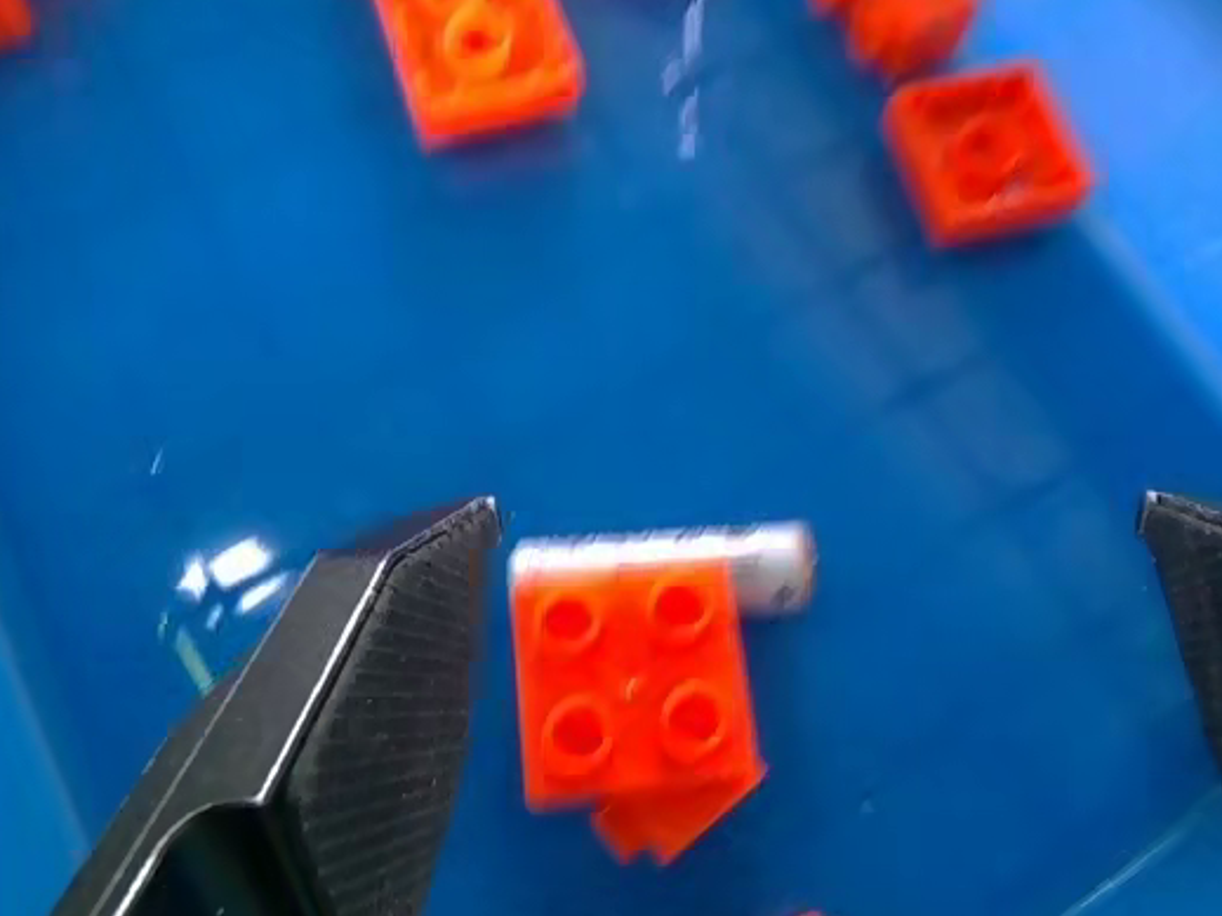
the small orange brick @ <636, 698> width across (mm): 31
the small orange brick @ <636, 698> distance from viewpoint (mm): 127
